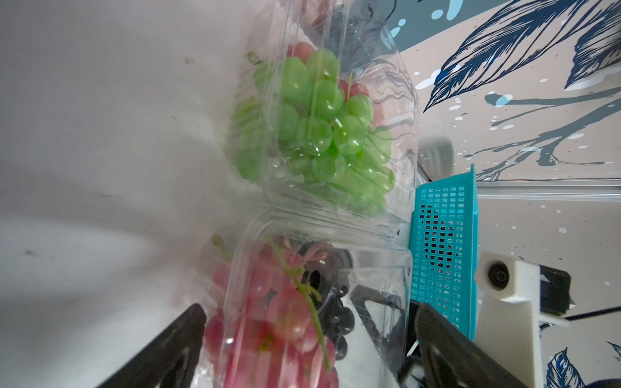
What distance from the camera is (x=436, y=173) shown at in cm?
63.1

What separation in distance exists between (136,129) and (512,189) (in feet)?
2.66

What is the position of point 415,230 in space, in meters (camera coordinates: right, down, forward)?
(0.218, 0.079, 0.448)

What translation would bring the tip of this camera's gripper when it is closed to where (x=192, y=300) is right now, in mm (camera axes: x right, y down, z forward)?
(-64, 6, 24)

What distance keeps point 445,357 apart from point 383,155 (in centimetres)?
9.8

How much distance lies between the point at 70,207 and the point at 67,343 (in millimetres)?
49

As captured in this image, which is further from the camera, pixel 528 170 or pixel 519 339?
pixel 528 170

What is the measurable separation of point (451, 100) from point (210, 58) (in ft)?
1.15

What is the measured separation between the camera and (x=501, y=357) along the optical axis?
0.16 meters

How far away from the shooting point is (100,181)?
3.57 inches

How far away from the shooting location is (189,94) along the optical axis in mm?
117

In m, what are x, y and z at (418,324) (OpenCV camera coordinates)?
(0.047, 0.055, 0.094)

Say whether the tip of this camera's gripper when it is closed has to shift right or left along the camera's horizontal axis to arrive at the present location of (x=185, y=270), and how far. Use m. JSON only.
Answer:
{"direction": "left", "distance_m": 0.066}

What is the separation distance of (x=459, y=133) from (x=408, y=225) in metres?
0.19

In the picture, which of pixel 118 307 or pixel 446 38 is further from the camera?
pixel 446 38

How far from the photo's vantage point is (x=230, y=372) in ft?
0.27

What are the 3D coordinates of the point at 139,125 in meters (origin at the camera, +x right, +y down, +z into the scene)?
(-0.078, -0.028, 0.101)

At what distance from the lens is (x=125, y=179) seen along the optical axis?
97 millimetres

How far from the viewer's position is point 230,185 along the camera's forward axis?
0.14 m

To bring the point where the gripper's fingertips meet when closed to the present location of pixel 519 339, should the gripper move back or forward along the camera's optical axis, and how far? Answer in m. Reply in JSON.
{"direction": "forward", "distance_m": 0.057}

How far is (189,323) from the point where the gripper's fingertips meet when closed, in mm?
48

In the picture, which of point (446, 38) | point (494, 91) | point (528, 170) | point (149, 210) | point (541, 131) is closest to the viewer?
point (149, 210)

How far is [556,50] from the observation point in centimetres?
23.7

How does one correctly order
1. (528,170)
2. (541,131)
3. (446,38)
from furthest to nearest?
(528,170)
(541,131)
(446,38)

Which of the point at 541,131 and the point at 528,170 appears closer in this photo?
the point at 541,131

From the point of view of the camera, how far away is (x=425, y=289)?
15.60 inches

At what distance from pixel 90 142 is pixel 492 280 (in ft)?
0.86
